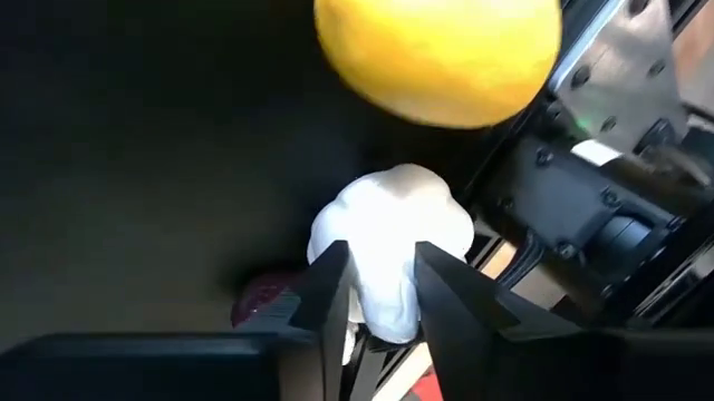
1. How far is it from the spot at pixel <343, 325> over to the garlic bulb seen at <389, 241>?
approx 0.027m
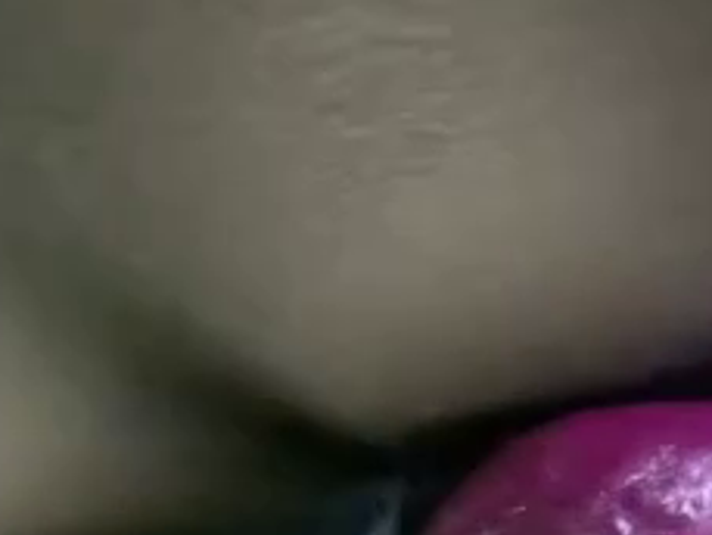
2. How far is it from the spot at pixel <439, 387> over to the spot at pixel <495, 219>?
approx 0.024m
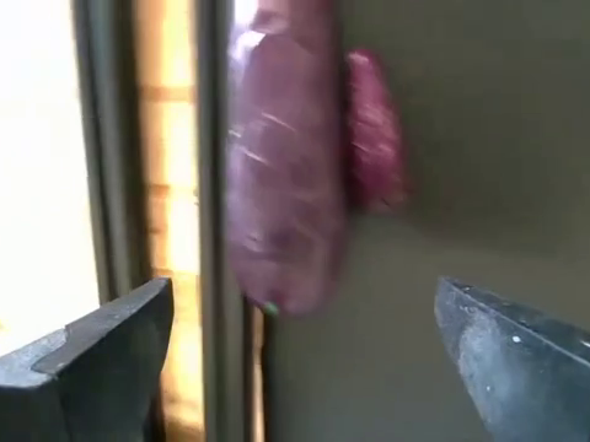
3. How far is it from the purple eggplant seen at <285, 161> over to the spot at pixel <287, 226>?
approx 0.022m
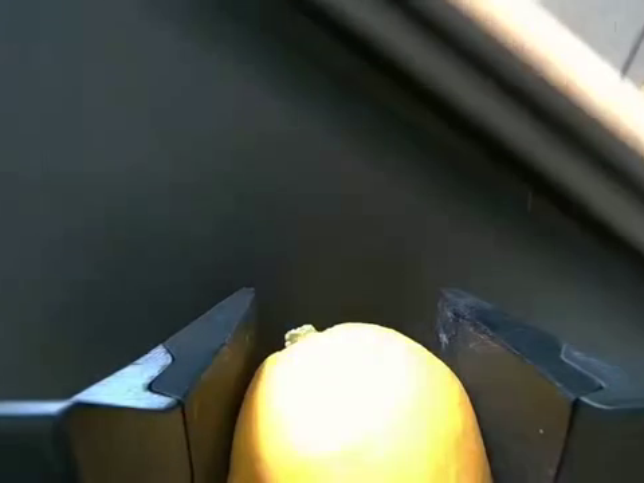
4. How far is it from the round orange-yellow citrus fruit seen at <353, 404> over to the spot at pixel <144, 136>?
approx 0.082m
